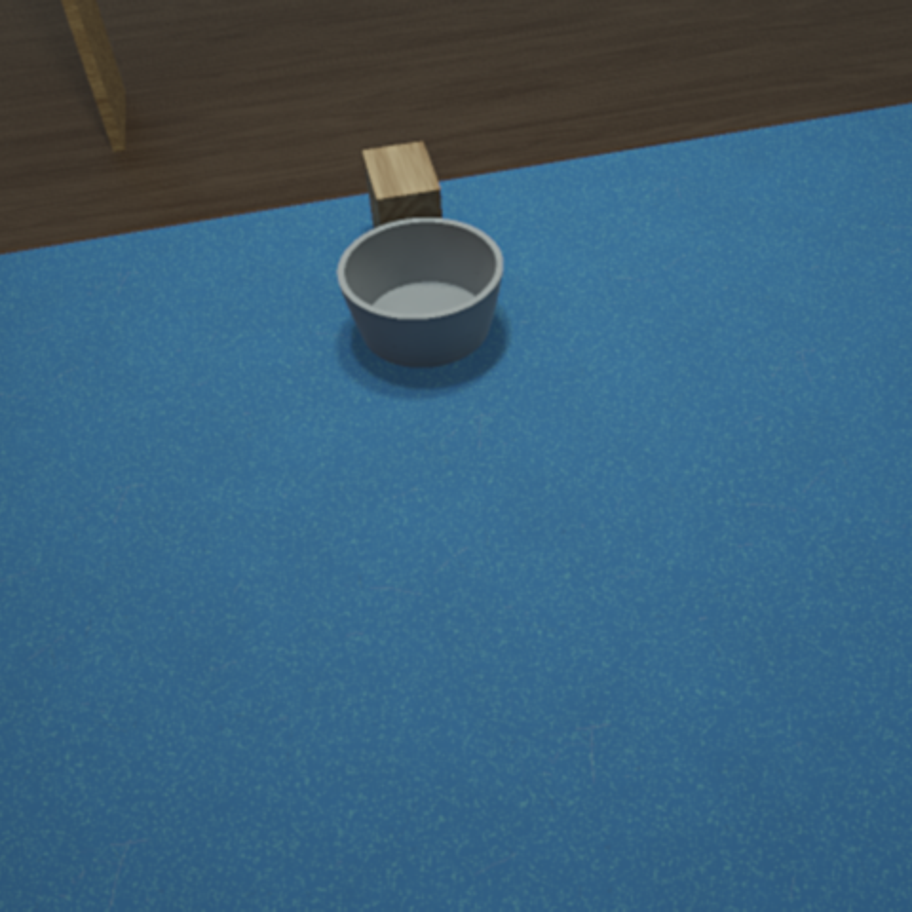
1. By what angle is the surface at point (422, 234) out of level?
approximately 82 degrees
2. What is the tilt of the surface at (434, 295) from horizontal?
approximately 0 degrees
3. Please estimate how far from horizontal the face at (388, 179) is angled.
approximately 0 degrees
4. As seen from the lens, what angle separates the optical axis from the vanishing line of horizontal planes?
approximately 48 degrees
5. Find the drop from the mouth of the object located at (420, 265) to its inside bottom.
approximately 5.1 centimetres
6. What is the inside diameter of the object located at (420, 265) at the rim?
approximately 11.3 centimetres
